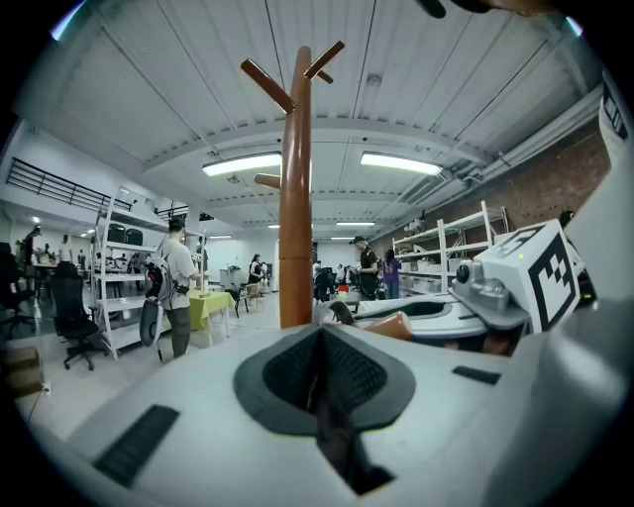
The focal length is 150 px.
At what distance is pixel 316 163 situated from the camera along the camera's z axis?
219.1cm

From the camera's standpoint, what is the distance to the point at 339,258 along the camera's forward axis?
421.3 centimetres

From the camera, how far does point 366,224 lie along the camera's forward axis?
3954 mm

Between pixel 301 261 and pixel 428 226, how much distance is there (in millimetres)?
4062

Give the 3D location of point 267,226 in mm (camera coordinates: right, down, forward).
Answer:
(-1486, -795, 4289)

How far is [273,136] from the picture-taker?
138.9 centimetres

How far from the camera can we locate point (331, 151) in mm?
1896

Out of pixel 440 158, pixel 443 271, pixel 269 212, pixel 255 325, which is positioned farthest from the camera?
pixel 269 212

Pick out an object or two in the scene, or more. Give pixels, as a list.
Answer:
- person (176,282)

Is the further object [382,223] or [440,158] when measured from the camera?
[382,223]

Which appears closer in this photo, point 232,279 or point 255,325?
point 255,325

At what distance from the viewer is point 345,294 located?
8.059 feet

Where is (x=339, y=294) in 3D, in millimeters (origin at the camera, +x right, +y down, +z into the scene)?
(369, 721, 2505)

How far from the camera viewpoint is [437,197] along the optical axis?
2.549m

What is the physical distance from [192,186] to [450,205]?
17.521ft

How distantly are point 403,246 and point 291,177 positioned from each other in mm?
4098

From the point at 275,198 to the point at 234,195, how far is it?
99.7 centimetres

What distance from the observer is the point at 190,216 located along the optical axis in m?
2.689
